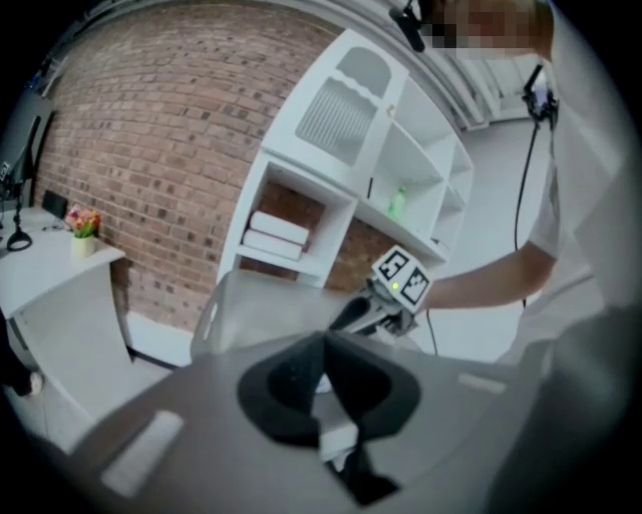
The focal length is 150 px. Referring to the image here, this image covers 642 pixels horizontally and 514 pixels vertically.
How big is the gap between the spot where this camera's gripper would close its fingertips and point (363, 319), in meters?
0.147

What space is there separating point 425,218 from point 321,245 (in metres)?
0.507

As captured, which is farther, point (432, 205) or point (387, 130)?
point (432, 205)

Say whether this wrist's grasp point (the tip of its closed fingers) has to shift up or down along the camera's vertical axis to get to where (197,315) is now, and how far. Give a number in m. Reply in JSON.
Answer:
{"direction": "down", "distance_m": 0.257}

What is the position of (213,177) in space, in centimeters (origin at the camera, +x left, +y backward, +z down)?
(46.2, -51.3, -34.1)

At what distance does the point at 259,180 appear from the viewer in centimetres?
32.6

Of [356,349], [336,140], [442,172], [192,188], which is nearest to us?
[356,349]

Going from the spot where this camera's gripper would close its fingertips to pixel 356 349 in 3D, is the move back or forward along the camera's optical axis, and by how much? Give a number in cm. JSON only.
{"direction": "back", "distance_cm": 3.5}

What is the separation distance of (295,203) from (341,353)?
2.183ft

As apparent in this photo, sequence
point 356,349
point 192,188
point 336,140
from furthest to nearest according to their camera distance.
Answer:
point 192,188 → point 336,140 → point 356,349

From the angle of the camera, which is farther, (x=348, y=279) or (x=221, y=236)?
(x=348, y=279)

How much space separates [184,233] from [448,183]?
49.21 inches

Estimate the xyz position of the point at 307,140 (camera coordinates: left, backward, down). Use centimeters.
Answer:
(3.8, -32.3, -29.6)

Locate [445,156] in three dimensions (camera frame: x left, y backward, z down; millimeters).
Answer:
(-625, -549, -514)

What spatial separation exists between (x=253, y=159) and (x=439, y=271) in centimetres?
111.4

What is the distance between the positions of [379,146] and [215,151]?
2.124 feet

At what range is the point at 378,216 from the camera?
526mm

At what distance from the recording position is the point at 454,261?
2.696ft

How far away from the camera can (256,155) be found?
54.5 cm

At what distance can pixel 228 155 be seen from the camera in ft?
1.662

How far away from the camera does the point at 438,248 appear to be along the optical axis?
0.643 m

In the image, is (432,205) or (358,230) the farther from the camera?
(358,230)

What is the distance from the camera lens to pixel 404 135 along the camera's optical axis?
1.375ft

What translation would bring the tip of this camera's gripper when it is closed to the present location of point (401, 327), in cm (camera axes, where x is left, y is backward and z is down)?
(-12.6, -11.4, 6.5)

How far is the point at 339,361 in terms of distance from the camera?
8.2 centimetres

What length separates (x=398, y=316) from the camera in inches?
8.82

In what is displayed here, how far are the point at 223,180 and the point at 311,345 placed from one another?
71.8 cm
